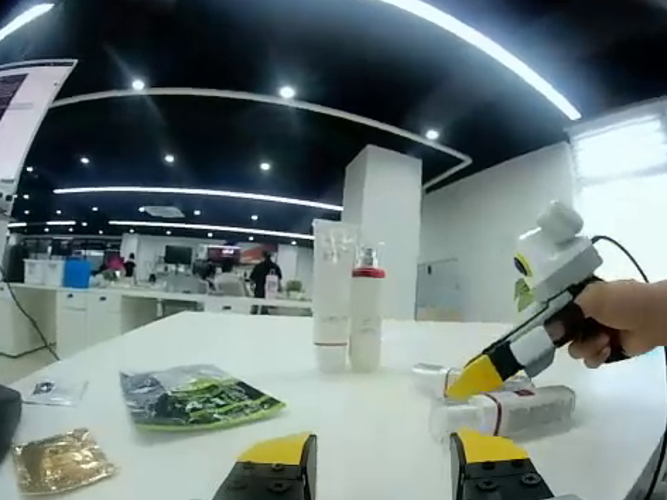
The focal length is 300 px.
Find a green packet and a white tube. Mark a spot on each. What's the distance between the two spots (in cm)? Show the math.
Green packet: at (185, 397), depth ~ 18.9 cm
White tube: at (335, 236), depth ~ 36.5 cm
Gap across the image ~ 18.2 cm
Depth gap = 36.5 - 18.9 = 17.6 cm
Total distance = sqrt(gap across the image**2 + depth gap**2) = sqrt(18.2**2 + 17.6**2) = 25.3 cm
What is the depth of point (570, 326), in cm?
20.8
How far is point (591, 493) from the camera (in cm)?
9.7
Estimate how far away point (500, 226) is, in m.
2.96
